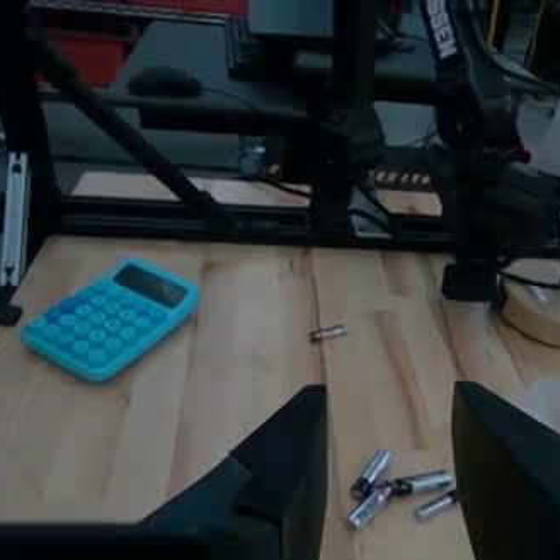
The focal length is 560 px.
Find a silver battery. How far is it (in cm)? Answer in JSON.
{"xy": [375, 502], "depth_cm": 43.6}
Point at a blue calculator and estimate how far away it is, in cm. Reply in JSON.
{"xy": [94, 332], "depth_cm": 53.0}
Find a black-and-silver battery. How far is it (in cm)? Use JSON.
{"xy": [382, 458], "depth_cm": 46.8}
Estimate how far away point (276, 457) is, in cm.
7.4
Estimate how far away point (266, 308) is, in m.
0.630
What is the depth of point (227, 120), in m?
0.959
